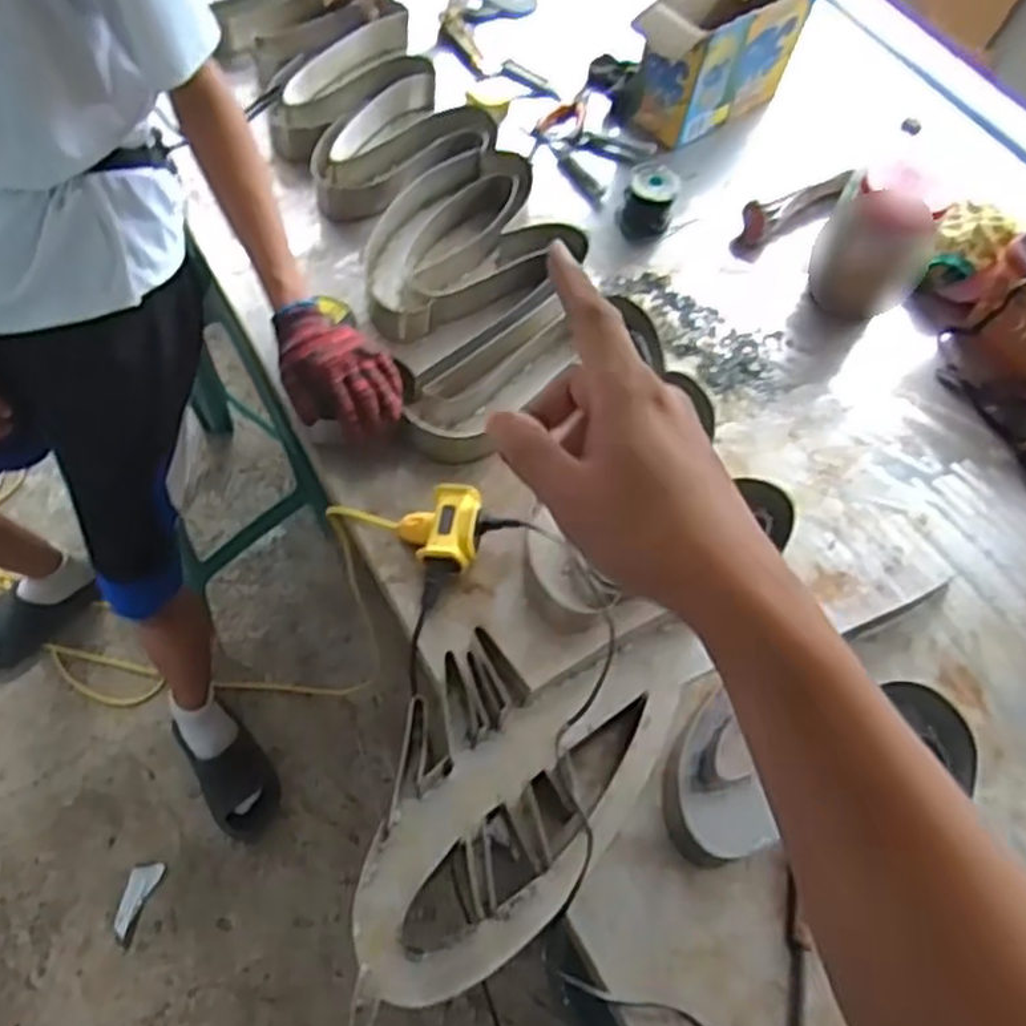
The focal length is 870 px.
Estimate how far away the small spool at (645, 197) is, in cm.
114.6
